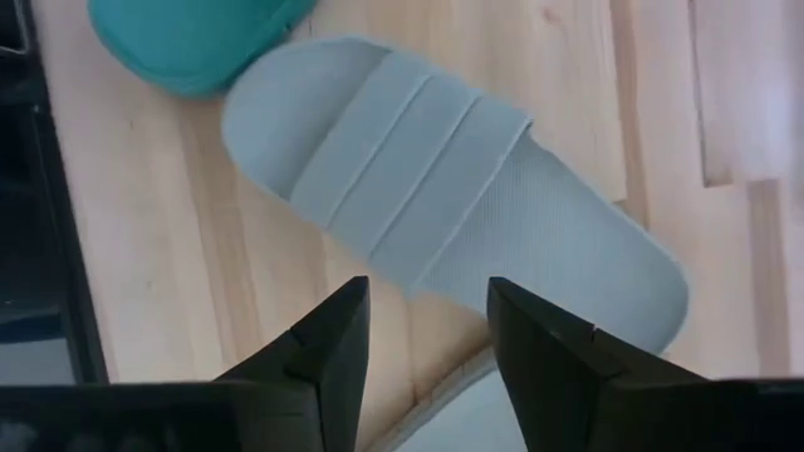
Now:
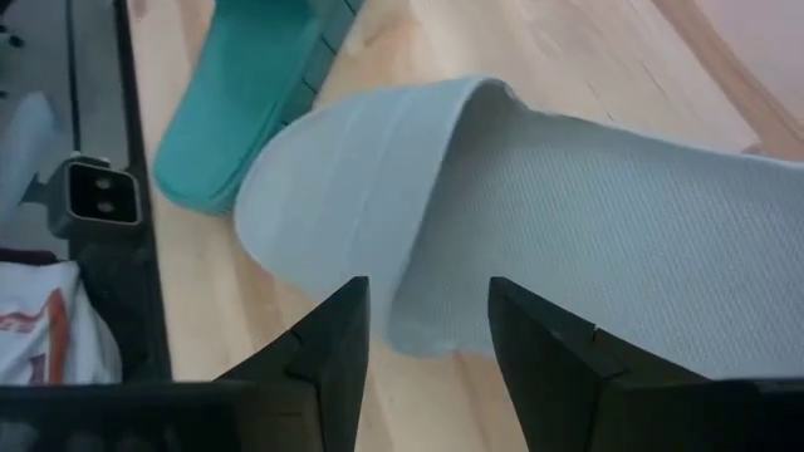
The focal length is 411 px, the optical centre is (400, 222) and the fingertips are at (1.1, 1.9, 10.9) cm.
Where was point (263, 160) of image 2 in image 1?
[262, 67]
